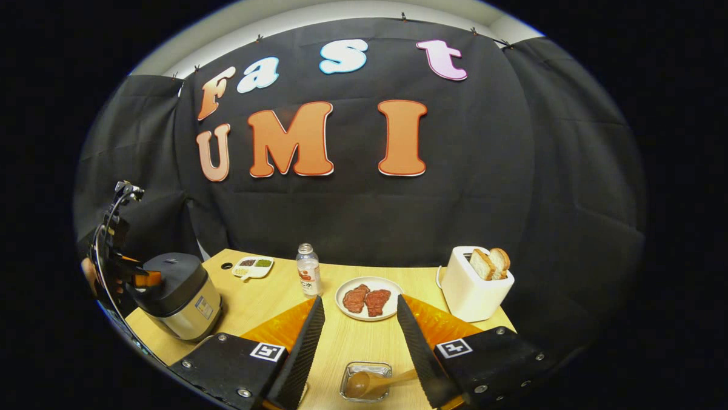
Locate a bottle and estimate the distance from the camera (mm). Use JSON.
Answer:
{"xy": [308, 270], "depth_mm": 486}

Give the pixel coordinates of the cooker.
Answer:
(180, 295)

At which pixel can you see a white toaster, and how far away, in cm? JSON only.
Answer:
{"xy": [474, 282], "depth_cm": 35.1}

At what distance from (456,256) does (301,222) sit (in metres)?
0.586

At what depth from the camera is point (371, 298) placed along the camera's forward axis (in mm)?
499

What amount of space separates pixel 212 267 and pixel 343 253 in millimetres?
612

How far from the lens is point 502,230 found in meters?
0.679

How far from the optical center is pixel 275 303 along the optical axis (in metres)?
0.471

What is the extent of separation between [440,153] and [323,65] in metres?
0.617

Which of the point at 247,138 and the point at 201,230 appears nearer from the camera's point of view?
the point at 247,138

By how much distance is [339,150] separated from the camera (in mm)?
670

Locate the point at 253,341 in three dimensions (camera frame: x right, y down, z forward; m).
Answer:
(-0.055, 0.078, 0.062)

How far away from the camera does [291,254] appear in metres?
0.804

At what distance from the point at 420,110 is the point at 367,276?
0.691m

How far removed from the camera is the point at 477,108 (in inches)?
23.40

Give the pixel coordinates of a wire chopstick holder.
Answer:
(350, 370)

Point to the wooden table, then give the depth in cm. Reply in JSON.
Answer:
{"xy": [331, 347], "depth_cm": 32.6}

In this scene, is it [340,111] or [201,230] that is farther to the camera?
[201,230]

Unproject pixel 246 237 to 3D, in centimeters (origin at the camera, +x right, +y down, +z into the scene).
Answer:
(-57.5, 17.6, 81.4)

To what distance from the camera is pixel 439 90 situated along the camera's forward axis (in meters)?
0.598

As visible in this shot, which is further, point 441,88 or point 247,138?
point 247,138

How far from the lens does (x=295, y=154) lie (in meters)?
0.682
